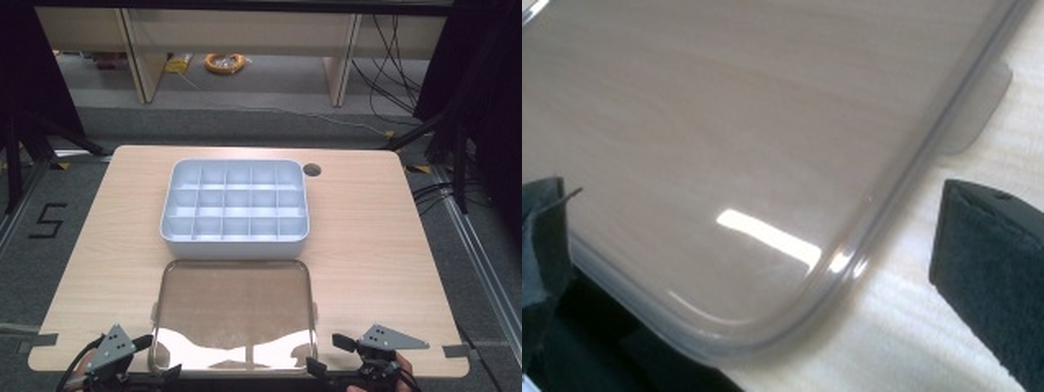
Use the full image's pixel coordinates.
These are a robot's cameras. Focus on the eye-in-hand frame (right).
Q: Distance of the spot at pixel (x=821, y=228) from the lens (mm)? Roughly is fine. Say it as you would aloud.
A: One hundred sixty-six millimetres.
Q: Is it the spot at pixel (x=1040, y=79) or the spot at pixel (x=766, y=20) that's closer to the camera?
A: The spot at pixel (x=1040, y=79).
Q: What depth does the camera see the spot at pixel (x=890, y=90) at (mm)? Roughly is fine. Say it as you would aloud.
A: One hundred eighty-nine millimetres.
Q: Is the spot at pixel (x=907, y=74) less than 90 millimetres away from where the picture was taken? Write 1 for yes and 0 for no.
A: 0
